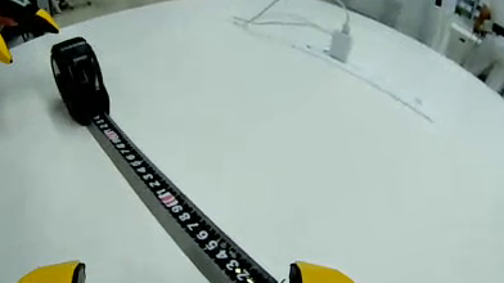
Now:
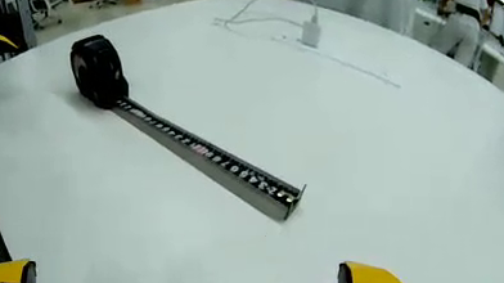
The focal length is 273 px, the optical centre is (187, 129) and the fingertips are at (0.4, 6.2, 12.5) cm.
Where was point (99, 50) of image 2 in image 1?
[75, 58]
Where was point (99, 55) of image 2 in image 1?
[74, 64]
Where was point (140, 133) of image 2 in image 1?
[108, 162]
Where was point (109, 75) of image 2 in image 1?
[87, 86]
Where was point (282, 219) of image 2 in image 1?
out of view
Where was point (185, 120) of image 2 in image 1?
[168, 144]
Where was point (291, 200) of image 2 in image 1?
out of view
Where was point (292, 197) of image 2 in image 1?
out of view
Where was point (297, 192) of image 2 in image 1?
out of view
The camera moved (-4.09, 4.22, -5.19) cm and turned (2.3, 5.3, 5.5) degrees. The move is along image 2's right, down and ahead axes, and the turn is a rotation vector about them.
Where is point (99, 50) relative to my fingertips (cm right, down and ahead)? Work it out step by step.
In image 1: (75, 58)
Lens distortion: noticeable, but triangulation still works here
Without the rotation = (75, 58) rotated by (-2.3, -5.3, -5.5) degrees = (39, 79)
Shift in x = 39 - 99 = -60 px
Pixels from centre = 39 - 187 = -148 px
Depth = (focal length · move right - pixels from centre · move ahead) / shift = (273 · (-4.09) - (-148) · (-5.19)) / (-60) = (-1116.57 - 768.12) / (-60) = -1884.69 / (-60) = 31.4 cm
Right of the camera ≈ -10.8 cm
Down from the camera ≈ -9.7 cm
Offset = (right, down, depth) - fingertips = (-10.8, -9.7, 31.4) - (0.4, 6.2, 12.5) = (-11.2, -15.9, 18.9) cm
Between the fingers? no
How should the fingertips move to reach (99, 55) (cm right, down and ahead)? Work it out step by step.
In image 1: (74, 64)
Lens distortion: noticeable, but triangulation still works here
Without the rotation = (74, 64) rotated by (-2.3, -5.3, -5.5) degrees = (39, 86)
Shift in x = 39 - 99 = -60 px
Pixels from centre = 39 - 187 = -148 px
Depth = (focal length · move right - pixels from centre · move ahead) / shift = (273 · (-4.09) - (-148) · (-5.19)) / (-60) = (-1116.57 - 768.12) / (-60) = -1884.69 / (-60) = 31.4 cm
Right of the camera ≈ -10.8 cm
Down from the camera ≈ -9.1 cm
Offset = (right, down, depth) - fingertips = (-10.8, -9.1, 31.4) - (0.4, 6.2, 12.5) = (-11.2, -15.3, 18.9) cm
Between the fingers? no
